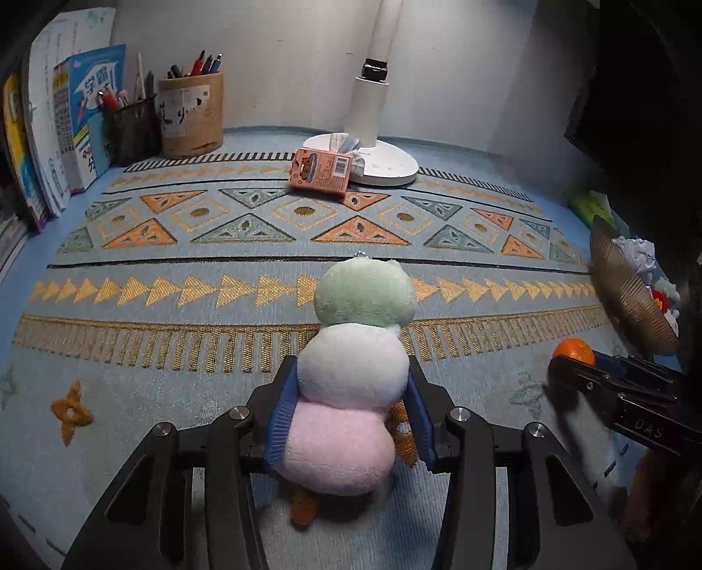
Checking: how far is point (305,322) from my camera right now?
6.4 inches
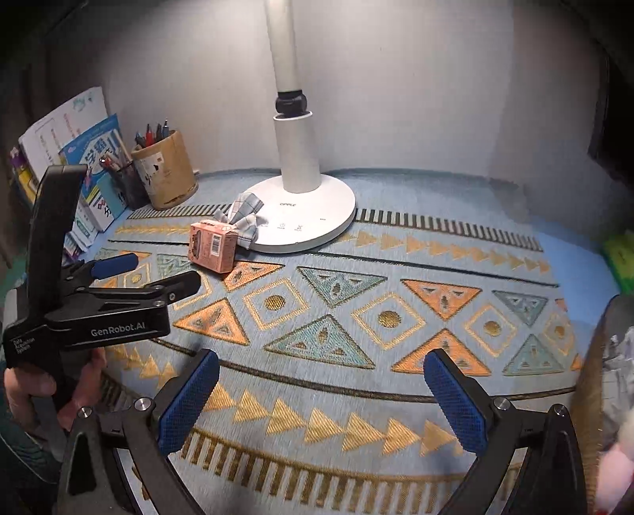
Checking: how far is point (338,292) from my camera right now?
8.6 inches
